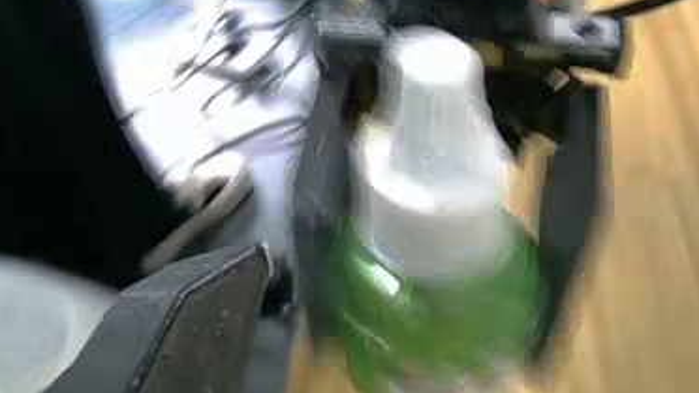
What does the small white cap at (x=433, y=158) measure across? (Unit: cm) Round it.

3

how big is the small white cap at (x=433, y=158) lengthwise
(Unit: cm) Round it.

4

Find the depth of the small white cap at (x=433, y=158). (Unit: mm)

127

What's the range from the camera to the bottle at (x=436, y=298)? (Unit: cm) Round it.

14

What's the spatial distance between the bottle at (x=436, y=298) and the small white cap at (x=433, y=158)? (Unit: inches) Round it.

1

